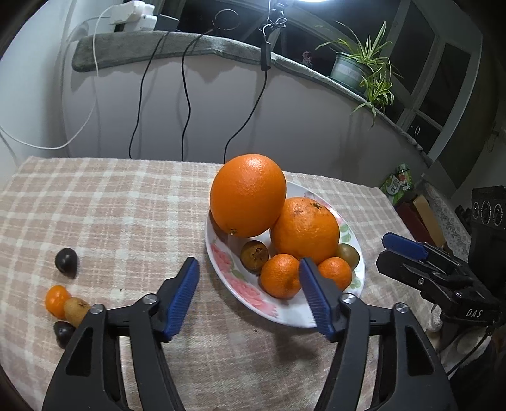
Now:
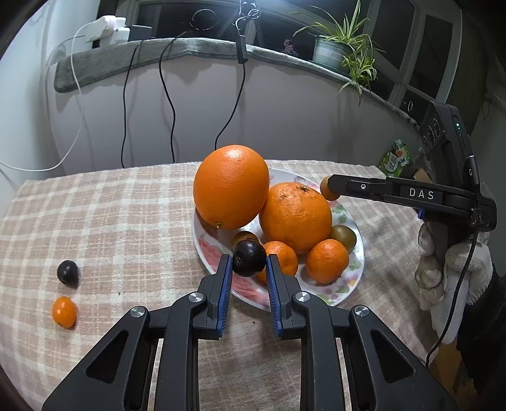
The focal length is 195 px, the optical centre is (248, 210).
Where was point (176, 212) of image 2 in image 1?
[185, 212]
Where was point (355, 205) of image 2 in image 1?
[357, 225]
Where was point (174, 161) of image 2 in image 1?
[184, 159]
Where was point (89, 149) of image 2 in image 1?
[98, 133]
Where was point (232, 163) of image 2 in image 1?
[256, 173]
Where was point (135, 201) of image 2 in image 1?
[143, 195]
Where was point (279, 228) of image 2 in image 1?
[290, 241]
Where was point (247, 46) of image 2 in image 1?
[272, 54]
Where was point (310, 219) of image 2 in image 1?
[320, 236]
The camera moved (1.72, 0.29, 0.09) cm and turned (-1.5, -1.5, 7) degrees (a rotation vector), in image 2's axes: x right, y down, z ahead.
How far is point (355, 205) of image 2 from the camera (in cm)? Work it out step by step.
Same point in image 1: (357, 225)
Lens distortion: too large to triangulate
Depth: about 29.3 cm
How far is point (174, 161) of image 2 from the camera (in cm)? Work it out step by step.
Same point in image 1: (184, 159)
Lens distortion: too large to triangulate
Depth: about 46.4 cm
